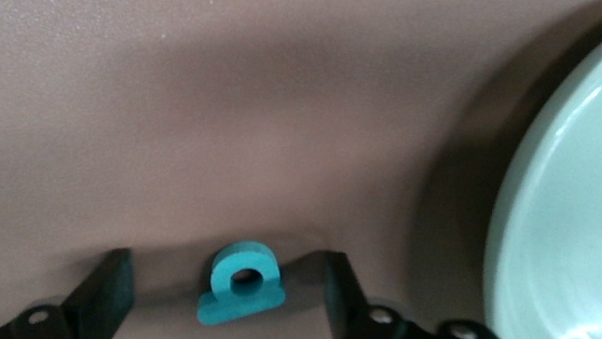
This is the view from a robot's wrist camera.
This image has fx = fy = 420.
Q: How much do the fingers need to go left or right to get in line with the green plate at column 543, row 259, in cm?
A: 11.4cm to the right.
